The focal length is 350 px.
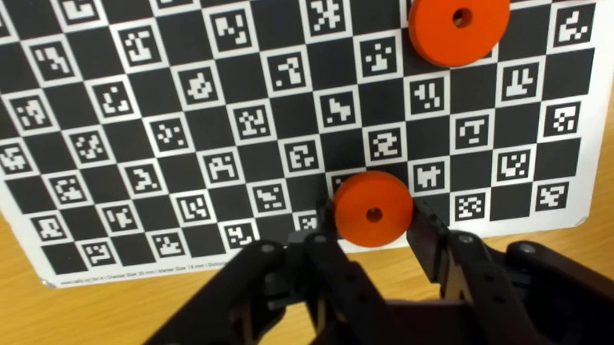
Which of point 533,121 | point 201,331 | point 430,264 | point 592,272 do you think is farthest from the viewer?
point 533,121

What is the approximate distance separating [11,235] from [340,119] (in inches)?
7.83

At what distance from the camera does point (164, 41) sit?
149 mm

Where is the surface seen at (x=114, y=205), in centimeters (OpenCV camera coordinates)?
(-10.0, 1.6, 18.2)

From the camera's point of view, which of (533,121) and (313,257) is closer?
(313,257)

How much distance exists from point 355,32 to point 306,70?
0.026m

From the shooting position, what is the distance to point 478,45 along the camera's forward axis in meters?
0.138

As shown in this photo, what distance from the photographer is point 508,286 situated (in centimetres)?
9.4

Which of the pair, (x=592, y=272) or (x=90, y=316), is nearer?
(x=592, y=272)

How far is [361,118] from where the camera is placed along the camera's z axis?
0.529 ft

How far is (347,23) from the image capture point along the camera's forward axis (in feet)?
0.477

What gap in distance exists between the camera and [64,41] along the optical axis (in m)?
0.150

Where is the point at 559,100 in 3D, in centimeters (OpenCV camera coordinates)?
(11.2, -3.3, 15.7)

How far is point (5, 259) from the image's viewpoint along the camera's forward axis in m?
0.208

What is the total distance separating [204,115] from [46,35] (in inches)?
2.81

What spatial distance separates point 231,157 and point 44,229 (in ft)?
0.367

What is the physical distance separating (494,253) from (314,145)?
87 mm

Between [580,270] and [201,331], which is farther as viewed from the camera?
[580,270]

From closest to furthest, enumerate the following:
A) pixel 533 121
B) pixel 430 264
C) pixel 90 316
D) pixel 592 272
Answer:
1. pixel 592 272
2. pixel 430 264
3. pixel 533 121
4. pixel 90 316

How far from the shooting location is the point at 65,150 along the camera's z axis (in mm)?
170

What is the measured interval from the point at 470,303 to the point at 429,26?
102mm

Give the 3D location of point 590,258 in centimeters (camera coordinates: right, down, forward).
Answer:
(15.7, 4.7, 19.7)

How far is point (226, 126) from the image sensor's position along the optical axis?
0.538 feet
